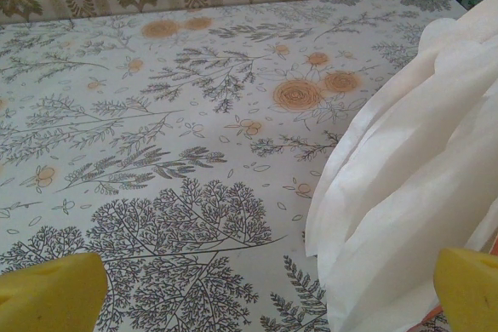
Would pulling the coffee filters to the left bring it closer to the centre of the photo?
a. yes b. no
a
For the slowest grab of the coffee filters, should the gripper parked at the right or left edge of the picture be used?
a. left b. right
a
